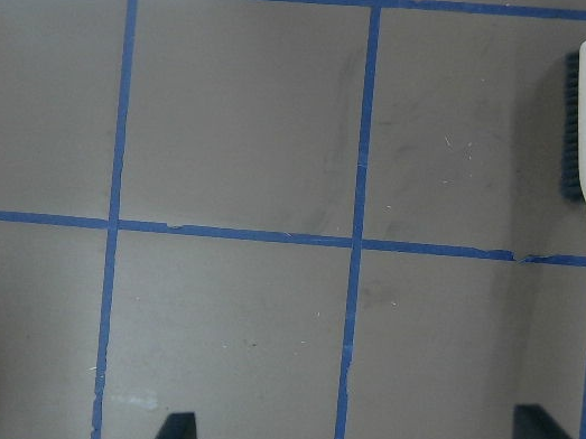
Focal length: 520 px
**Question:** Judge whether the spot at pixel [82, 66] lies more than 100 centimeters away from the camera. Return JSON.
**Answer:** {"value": false}

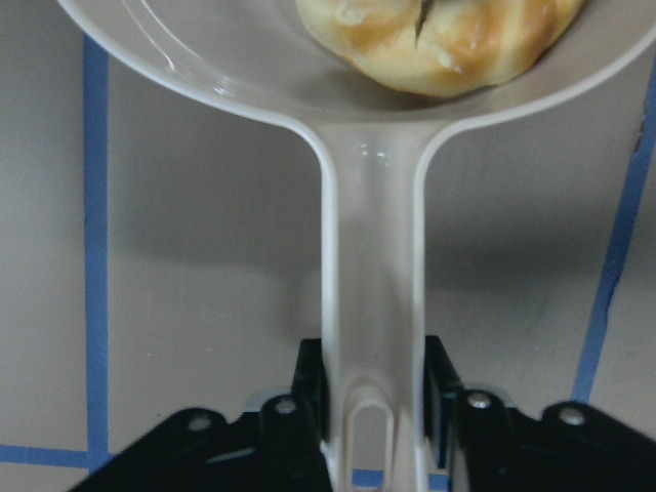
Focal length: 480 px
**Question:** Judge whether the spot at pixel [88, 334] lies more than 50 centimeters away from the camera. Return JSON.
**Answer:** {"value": false}

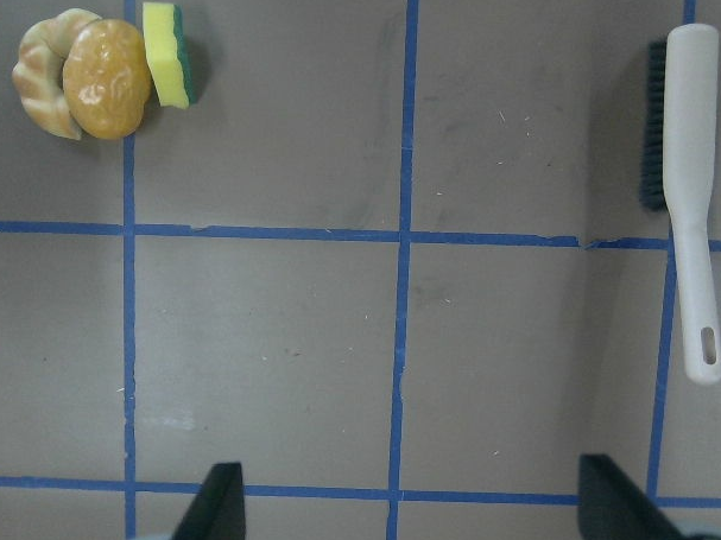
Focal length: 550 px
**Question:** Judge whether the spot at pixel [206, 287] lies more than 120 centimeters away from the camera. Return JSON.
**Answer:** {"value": false}

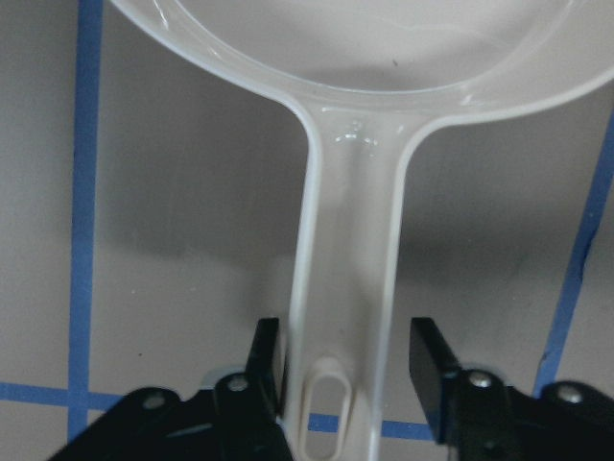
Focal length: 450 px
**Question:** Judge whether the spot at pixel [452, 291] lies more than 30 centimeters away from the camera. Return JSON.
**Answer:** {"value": false}

